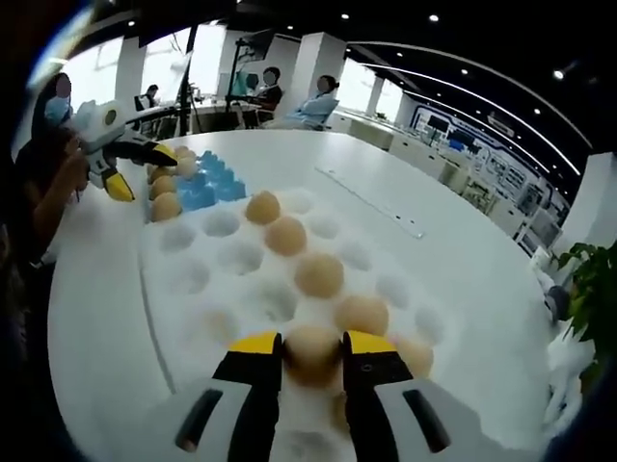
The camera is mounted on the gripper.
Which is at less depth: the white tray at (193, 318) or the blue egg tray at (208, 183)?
white tray
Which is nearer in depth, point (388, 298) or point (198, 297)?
point (198, 297)
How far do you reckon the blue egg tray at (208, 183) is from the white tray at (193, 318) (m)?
0.219
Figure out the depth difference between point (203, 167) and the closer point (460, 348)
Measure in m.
0.144
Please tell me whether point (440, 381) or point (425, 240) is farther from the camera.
point (425, 240)
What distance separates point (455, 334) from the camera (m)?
0.150
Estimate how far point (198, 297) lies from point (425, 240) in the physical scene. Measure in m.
0.359
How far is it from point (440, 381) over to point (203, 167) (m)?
0.455
